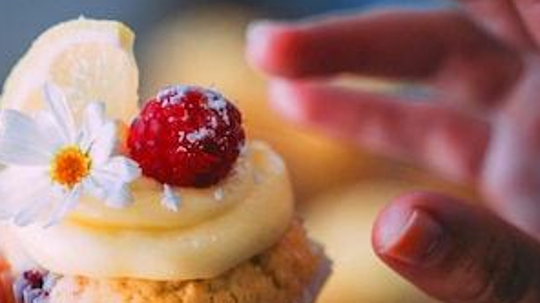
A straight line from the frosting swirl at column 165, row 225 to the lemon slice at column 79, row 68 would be 3 cm long.
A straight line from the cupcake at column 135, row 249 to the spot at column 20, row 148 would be 3 cm long.
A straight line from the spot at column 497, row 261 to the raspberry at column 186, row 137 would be 6 cm long.
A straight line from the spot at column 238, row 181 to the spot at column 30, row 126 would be 4 cm long.
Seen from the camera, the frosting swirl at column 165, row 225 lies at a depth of 28 cm.
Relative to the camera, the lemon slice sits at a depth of 28 cm.
